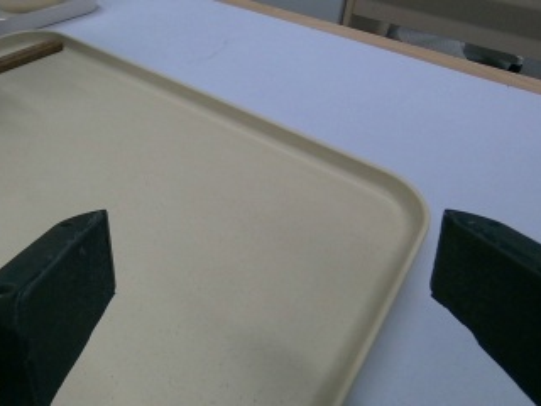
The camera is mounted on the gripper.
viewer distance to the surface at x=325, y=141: 261 millimeters
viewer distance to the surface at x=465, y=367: 155 millimeters
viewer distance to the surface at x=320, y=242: 192 millimeters
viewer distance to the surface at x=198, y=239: 186 millimeters
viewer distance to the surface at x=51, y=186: 202 millimeters
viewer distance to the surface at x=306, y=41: 389 millimeters
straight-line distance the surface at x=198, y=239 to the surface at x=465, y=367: 129 millimeters
